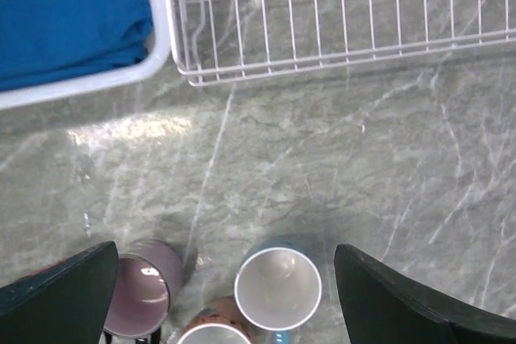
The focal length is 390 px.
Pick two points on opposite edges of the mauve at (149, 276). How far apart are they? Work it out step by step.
True span ~ 10.8 cm
Endpoints: (136, 338), (157, 241)
Span in pixels = sqrt((157 - 136)**2 + (338 - 241)**2) = 99 px
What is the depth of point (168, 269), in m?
0.406
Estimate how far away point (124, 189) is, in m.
0.463
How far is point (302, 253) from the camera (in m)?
0.356
